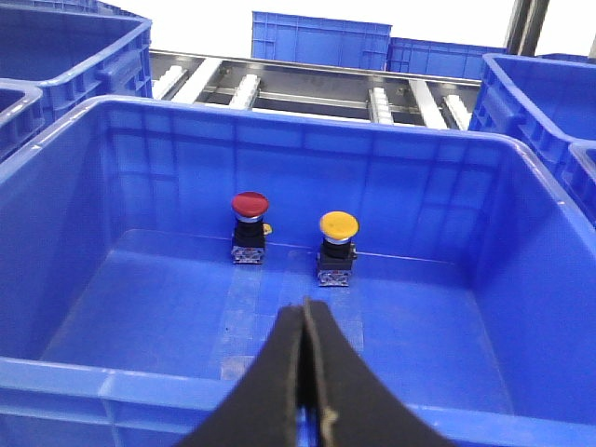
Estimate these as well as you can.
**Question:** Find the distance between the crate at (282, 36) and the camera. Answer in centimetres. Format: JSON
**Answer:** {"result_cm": 123.3}

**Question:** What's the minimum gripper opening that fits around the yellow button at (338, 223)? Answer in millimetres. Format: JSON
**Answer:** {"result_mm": 37}

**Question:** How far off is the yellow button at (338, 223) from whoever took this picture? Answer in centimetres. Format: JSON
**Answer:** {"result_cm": 44.1}

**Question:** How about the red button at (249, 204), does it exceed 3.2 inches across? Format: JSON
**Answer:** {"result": false}

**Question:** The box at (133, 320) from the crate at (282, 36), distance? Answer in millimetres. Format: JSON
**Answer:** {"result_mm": 998}

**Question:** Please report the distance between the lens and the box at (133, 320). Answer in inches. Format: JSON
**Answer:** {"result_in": 16.7}

